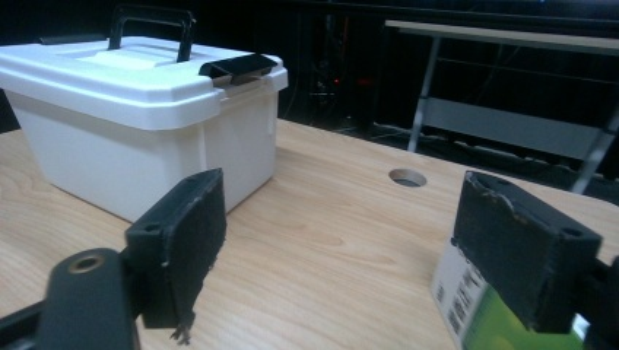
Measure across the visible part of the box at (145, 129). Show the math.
Physical size ≈ 25.3 cm
Edges: (22, 129), (275, 129)
Size in pixels = 275 - 22 = 253 px
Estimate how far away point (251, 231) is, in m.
0.308
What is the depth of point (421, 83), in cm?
158.3
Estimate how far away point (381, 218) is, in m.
0.339
